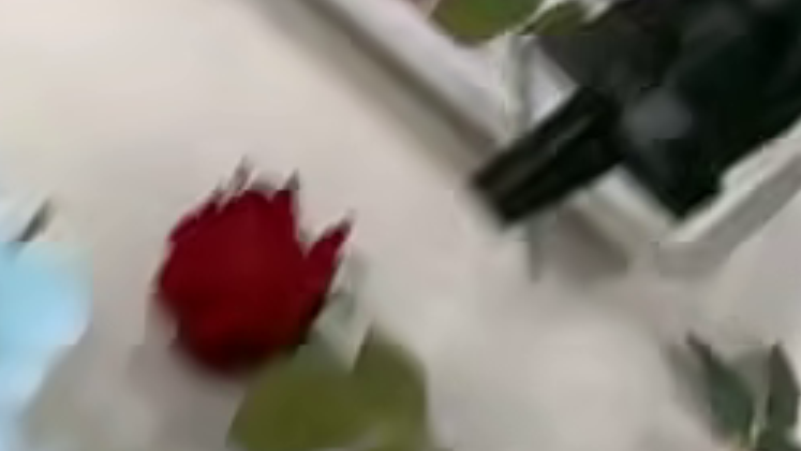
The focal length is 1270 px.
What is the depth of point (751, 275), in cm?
77.2
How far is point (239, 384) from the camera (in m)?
0.523
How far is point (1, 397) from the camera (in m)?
0.352
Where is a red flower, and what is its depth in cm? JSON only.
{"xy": [236, 281], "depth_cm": 49.0}
